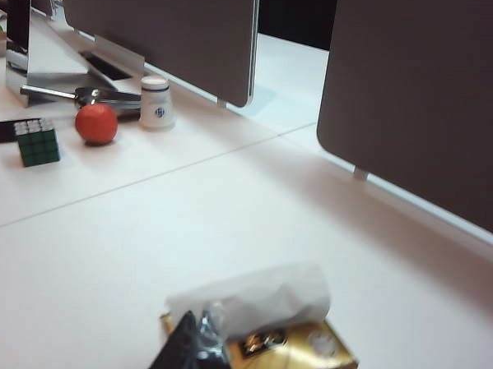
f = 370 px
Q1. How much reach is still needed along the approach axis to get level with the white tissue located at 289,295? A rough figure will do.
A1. Approx. 14 cm.

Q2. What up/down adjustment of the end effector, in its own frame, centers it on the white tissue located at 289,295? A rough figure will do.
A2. You'd move 15 cm down.

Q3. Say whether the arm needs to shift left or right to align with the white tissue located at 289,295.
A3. Looks like right.

